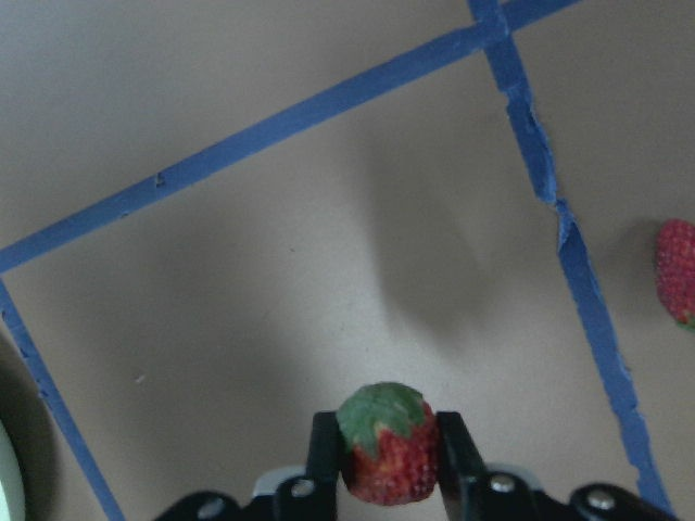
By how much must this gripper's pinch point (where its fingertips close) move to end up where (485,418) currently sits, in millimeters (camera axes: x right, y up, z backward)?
(42, -4, -38)

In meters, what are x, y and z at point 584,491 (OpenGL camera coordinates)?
(0.050, -0.049, -0.107)

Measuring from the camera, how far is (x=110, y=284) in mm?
218

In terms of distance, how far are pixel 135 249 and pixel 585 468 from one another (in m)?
0.202

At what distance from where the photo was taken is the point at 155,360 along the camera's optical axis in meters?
0.222

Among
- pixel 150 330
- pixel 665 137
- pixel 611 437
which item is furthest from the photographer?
pixel 150 330

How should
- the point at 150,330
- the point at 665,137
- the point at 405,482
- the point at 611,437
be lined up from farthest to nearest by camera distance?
the point at 150,330, the point at 611,437, the point at 665,137, the point at 405,482

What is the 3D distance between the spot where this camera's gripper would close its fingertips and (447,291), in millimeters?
61

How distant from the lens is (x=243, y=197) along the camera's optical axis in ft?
0.649

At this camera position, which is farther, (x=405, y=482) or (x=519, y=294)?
(x=519, y=294)

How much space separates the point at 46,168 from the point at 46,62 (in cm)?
4.3

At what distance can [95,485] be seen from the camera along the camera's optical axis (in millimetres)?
244

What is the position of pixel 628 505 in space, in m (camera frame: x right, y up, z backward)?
(0.057, -0.050, -0.102)

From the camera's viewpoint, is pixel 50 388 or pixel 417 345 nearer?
pixel 417 345

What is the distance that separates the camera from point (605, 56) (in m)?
0.164

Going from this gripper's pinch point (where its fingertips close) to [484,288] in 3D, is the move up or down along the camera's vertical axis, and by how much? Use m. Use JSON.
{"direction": "up", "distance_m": 0.048}

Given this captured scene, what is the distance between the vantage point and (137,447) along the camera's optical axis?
234 mm

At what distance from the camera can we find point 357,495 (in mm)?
144

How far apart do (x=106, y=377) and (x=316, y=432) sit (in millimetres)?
132

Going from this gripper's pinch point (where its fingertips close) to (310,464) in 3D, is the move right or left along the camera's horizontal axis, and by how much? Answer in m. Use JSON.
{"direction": "left", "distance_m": 0.022}

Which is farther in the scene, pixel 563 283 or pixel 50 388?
pixel 50 388

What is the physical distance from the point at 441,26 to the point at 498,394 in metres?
0.136

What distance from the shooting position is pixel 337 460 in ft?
0.425

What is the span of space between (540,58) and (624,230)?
66 mm

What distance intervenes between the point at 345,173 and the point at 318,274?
4.1 centimetres

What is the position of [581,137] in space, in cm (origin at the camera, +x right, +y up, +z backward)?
(7.8, 4.2, -17.0)

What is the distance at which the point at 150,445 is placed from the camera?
0.763 ft
